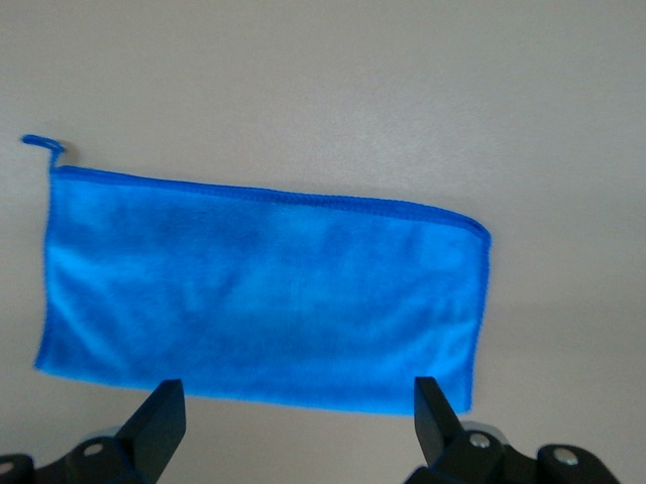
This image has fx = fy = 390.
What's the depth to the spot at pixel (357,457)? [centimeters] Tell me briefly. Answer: The distance between the lens and the spot at pixel (357,457) is 29.2 cm.
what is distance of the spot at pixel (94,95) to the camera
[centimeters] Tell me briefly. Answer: The spot at pixel (94,95) has a depth from the camera of 25.5 cm.
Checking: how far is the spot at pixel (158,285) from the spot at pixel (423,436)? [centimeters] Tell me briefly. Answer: distance from the spot at pixel (158,285) to the spot at pixel (423,436) is roughly 20.2 cm
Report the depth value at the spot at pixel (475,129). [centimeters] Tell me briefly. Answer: The z-distance from the camera to the spot at pixel (475,129) is 25.9 cm.
